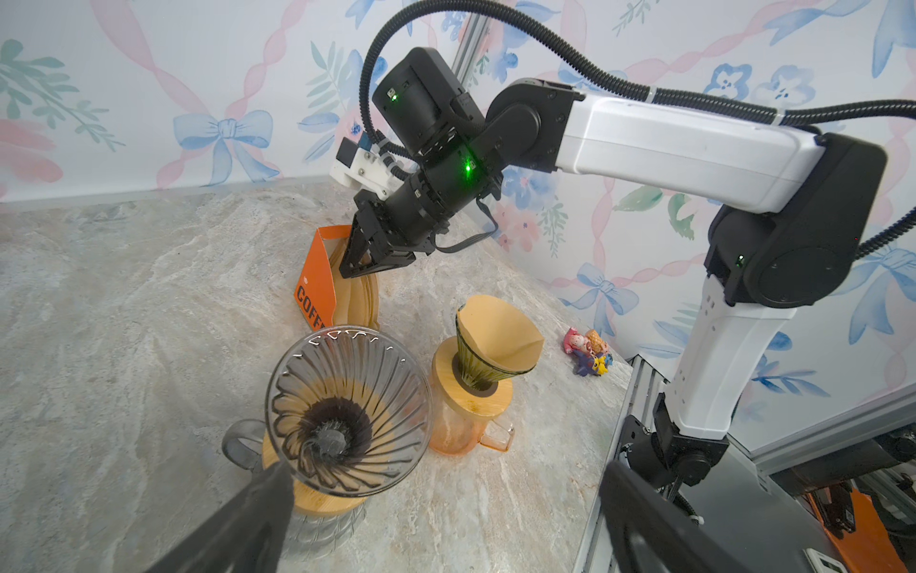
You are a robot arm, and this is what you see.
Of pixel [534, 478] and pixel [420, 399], pixel [534, 478] is lower.
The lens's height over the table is 37.6 centimeters.
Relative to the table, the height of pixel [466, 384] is 10.1 centimeters.
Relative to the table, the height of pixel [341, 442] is 9.8 centimeters.
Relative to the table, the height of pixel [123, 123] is 8.0 centimeters.
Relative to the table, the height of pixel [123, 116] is 8.9 centimeters.
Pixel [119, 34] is 17.9 centimeters above the table.
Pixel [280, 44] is 20.4 centimeters above the table.
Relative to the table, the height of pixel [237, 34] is 20.4 centimeters.
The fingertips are 28.3 centimeters off the table.
